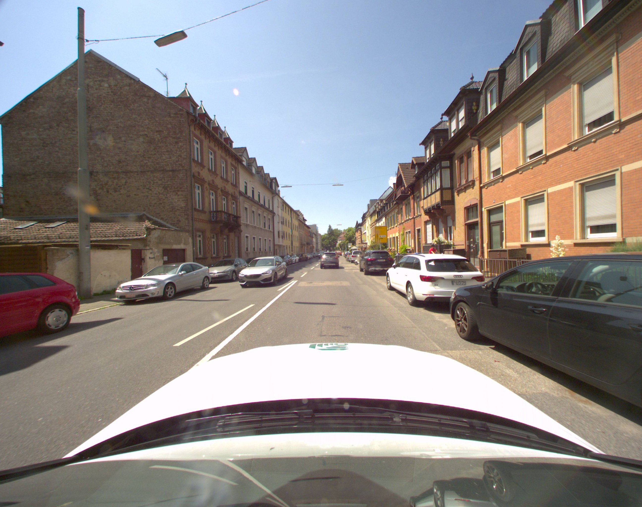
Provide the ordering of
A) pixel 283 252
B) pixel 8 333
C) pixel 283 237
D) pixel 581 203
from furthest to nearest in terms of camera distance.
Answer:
pixel 283 252
pixel 283 237
pixel 581 203
pixel 8 333

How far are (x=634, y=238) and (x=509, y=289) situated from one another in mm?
6159

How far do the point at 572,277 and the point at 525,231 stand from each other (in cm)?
990

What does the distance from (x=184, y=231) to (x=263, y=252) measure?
16.9m

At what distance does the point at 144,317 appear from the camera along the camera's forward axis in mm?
6607

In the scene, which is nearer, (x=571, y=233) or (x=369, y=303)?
(x=369, y=303)

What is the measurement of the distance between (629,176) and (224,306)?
1217 cm

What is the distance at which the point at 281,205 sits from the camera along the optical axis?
4435 cm

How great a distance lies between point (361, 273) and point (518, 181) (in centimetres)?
1008

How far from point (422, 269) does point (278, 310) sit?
159 inches

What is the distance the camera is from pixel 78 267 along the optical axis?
387 inches

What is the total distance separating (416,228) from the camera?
24755mm

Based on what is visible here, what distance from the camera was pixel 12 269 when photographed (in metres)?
9.05

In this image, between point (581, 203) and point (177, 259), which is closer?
point (581, 203)

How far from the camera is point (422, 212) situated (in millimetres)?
23097

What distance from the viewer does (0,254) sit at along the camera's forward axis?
898cm

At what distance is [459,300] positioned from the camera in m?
4.20

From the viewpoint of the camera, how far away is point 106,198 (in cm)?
1726

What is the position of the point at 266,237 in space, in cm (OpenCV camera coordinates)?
(-880, -211, 3589)

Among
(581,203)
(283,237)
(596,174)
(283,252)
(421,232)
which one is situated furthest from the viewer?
(283,252)

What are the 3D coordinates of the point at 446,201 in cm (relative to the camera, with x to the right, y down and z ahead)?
(834, -343, 1661)

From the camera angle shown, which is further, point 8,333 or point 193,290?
point 193,290

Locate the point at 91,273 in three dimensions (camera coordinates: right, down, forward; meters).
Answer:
(-9.86, 0.91, 10.11)
